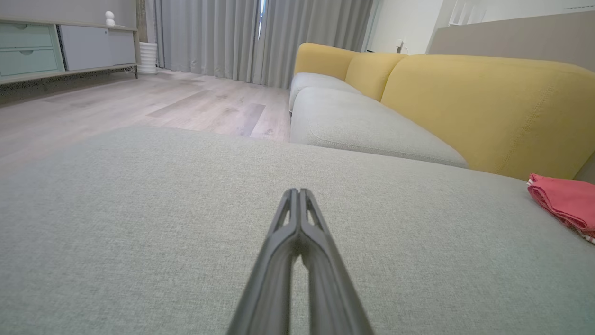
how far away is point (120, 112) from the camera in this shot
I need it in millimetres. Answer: Approximately 1518 millimetres
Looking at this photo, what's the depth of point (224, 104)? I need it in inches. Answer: Approximately 85 inches
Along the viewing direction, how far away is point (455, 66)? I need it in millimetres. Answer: Approximately 977 millimetres
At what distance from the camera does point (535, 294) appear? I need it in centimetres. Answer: Approximately 22 centimetres
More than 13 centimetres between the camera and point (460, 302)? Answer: Yes
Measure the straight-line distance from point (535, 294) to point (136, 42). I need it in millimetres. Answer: Approximately 3260 millimetres
